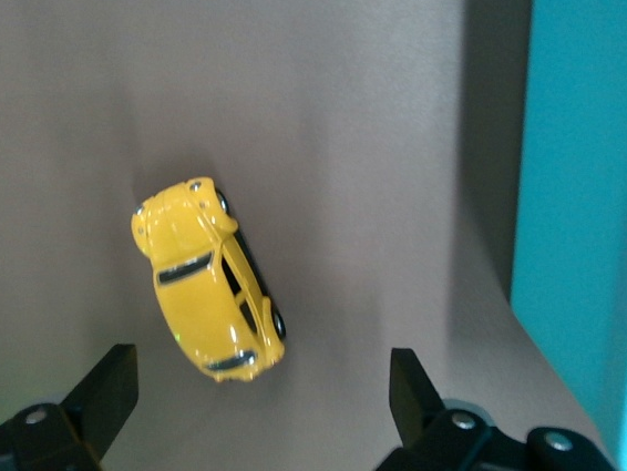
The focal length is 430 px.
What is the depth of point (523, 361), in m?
0.224
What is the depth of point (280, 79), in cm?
21.0
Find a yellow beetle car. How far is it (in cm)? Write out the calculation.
Pixel: (223, 316)
Opposite edges: (164, 191), (252, 378)
Span in pixels = √((252 - 164)² + (378 - 191)²) = 207 px
Real span ≈ 10.4 cm
Distance = focal length × real span / span in pixels = 430 × 10.4 / 207 = 21.6 cm
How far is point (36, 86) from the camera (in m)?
0.222
